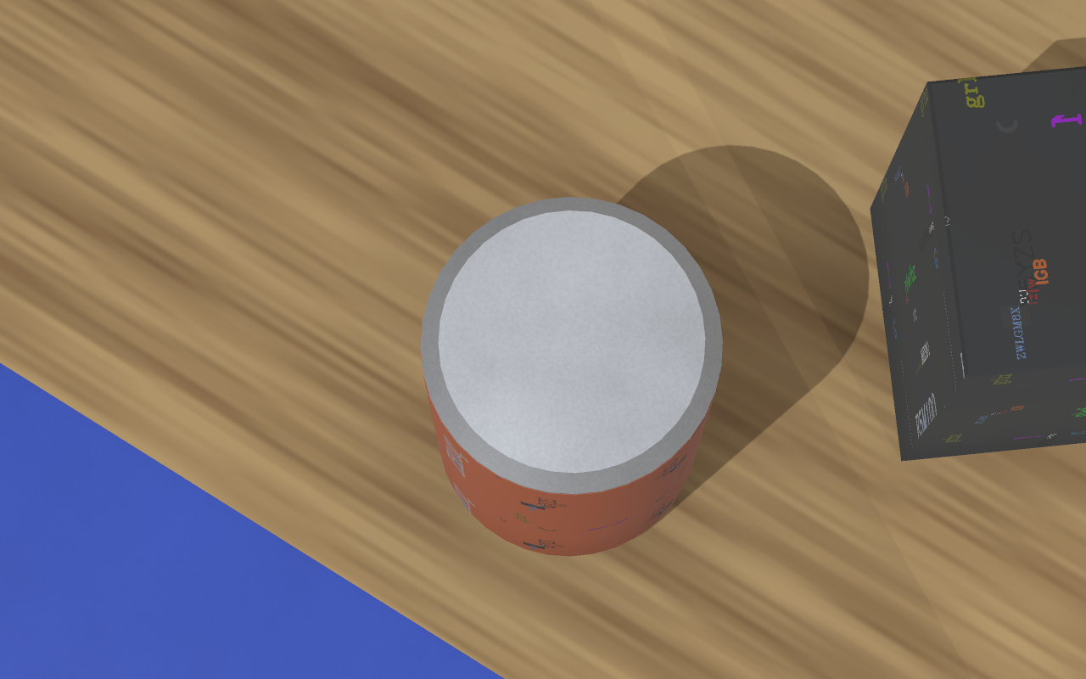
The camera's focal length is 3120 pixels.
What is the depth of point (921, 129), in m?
0.701
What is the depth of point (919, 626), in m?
0.787
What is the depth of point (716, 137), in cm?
81.1
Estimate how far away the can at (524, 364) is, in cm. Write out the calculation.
Physical size ~ 6.5 cm
Edge pixels: (421, 339), (709, 411)
Size in pixels = sqrt((709 - 421)**2 + (411 - 339)**2) = 297 px
Distance from the camera = focal length * physical size / size in pixels = 3120 * 6.5 / 297 = 68.3 cm
